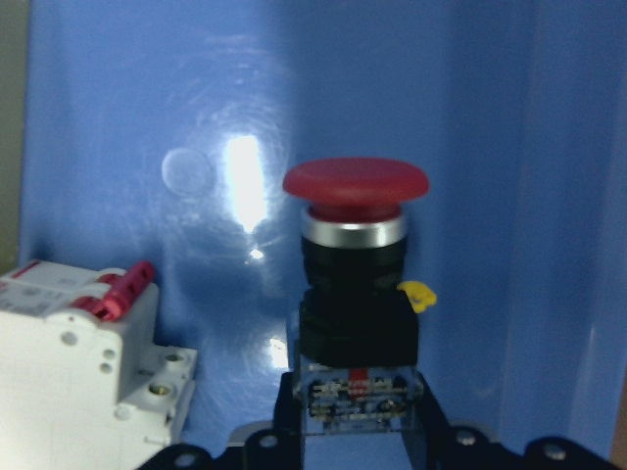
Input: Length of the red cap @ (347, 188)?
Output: My estimate is 0.040 meters.
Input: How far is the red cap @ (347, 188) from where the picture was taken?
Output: 0.118 meters, roughly.
